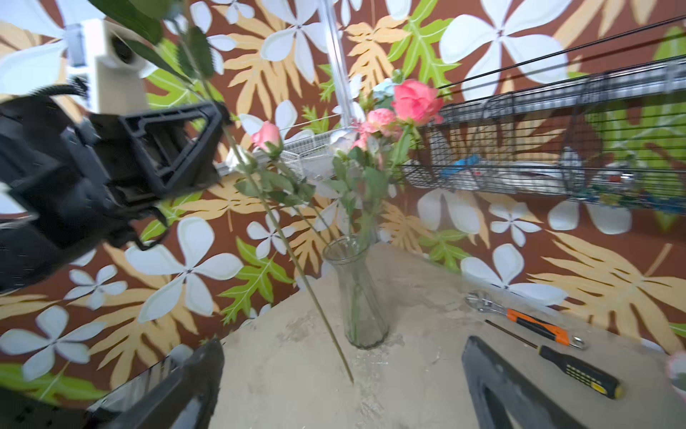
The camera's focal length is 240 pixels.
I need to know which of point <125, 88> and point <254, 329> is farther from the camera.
Point <254, 329> is deeper.

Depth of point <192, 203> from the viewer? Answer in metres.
The depth is 0.62 m.

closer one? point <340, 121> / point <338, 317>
That's point <338, 317>.

